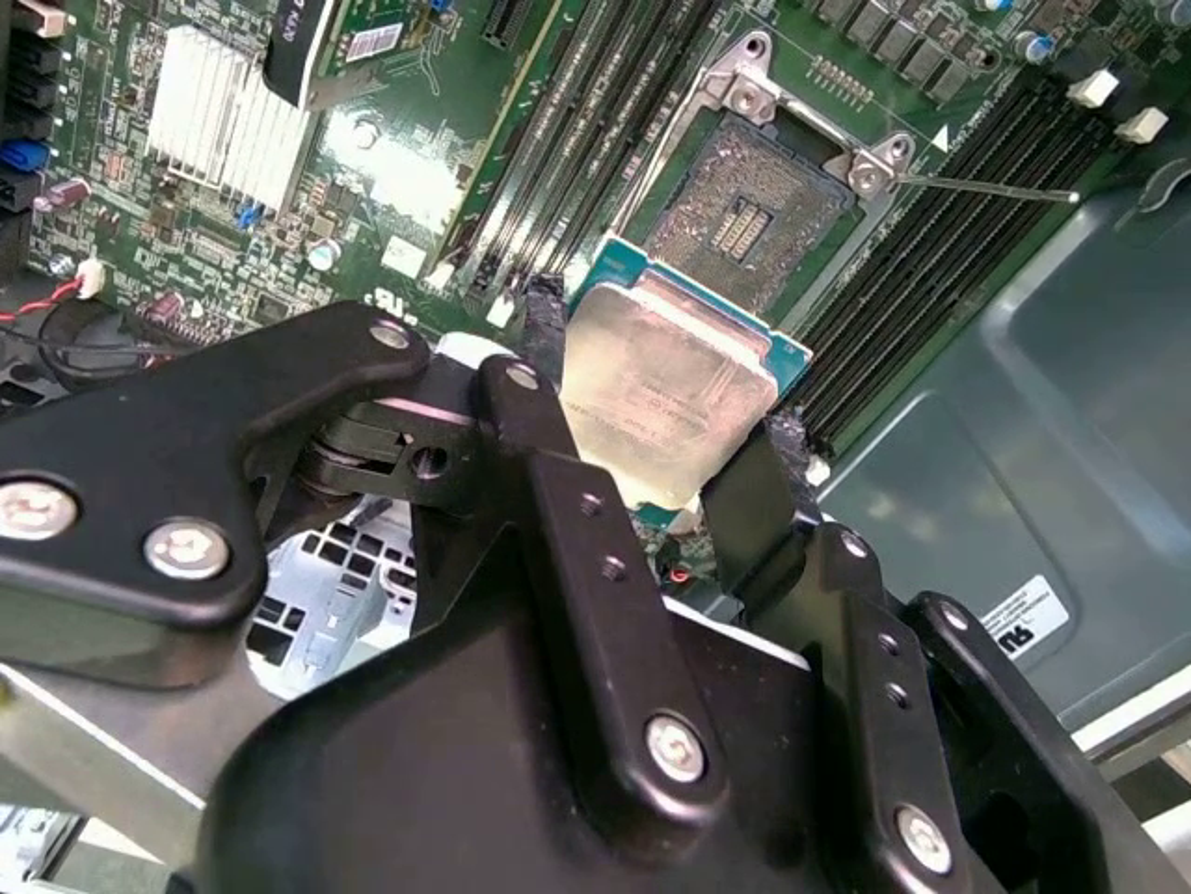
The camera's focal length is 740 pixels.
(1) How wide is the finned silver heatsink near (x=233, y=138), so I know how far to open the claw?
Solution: 1.8 inches
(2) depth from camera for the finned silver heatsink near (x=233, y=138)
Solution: 9.1 inches
